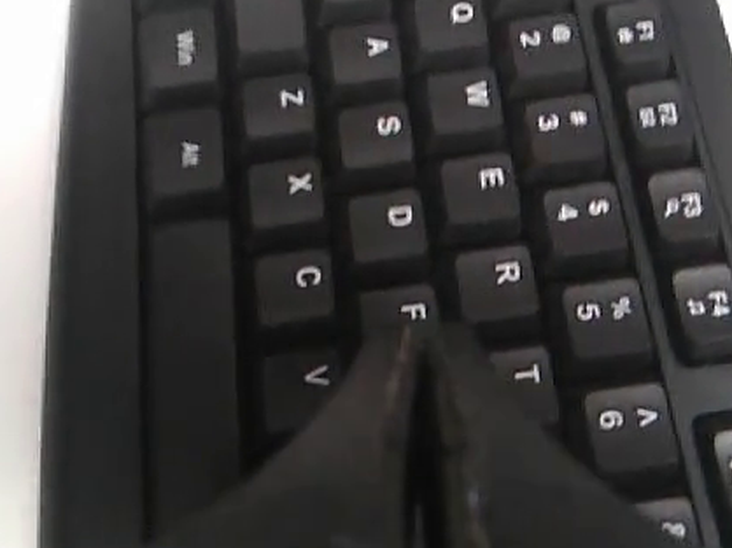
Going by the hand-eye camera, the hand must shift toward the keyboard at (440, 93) up.
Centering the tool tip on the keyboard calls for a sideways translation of 0.5 centimetres right.
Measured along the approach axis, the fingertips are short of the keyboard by 7.1 centimetres.
